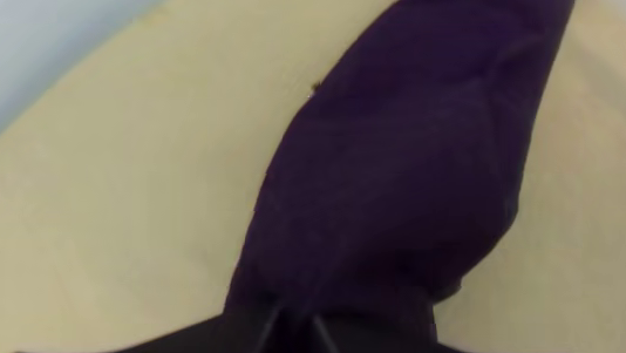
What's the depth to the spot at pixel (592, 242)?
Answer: 35.3 centimeters
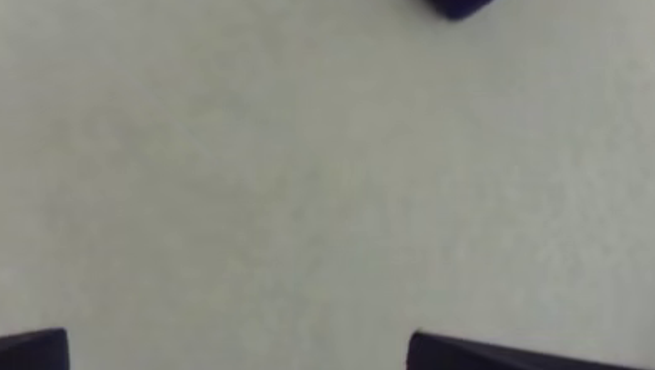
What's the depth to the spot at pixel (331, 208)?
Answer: 26.8 centimeters
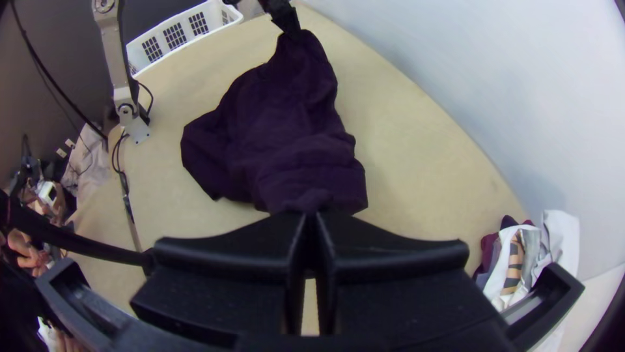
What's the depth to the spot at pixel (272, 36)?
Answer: 64.3 centimeters
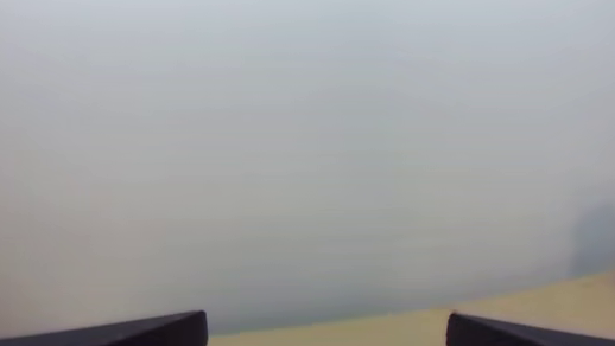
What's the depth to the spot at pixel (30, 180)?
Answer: 51.0 centimeters
